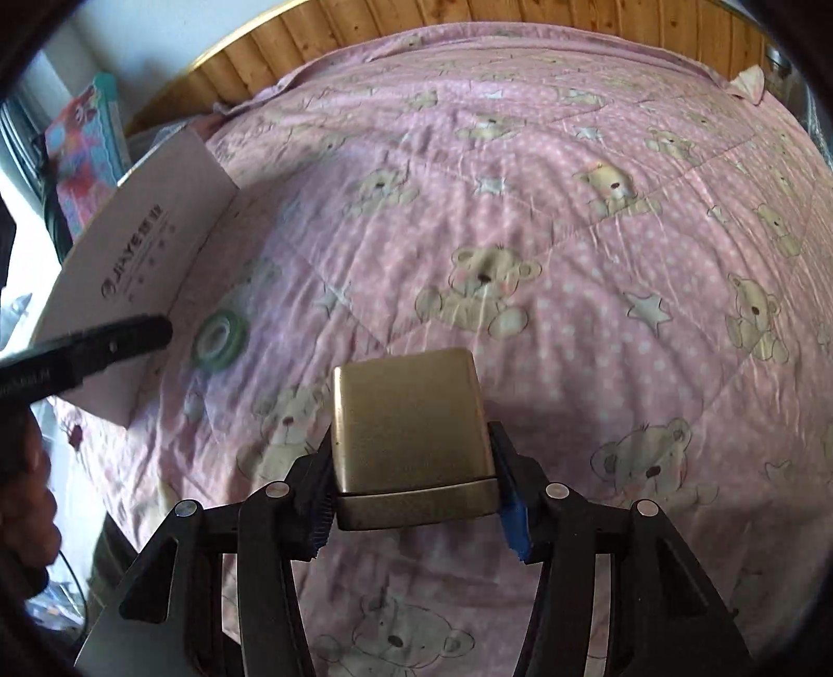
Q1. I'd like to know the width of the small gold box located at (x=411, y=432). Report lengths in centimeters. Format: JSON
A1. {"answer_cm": 4.7}

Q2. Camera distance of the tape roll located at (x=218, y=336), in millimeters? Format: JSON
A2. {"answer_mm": 208}

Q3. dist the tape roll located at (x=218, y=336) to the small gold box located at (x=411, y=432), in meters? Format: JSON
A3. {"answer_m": 0.189}

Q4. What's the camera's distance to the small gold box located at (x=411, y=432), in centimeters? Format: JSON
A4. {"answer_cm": 8.9}

